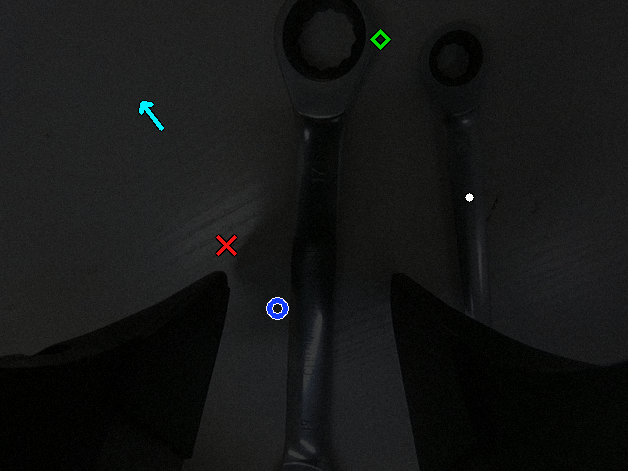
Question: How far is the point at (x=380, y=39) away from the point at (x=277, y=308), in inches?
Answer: Roughly 4.2 in.

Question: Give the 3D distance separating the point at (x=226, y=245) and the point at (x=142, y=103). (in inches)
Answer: Roughly 2.4 in.

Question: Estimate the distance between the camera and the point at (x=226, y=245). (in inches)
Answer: Roughly 6.1 in.

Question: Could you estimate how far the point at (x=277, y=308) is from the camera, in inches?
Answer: Roughly 6.3 in.

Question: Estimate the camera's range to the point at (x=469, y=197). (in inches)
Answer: Roughly 5.2 in.

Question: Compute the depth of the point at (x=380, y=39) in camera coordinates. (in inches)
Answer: Roughly 4.9 in.

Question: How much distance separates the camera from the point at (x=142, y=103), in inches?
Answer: Roughly 5.6 in.

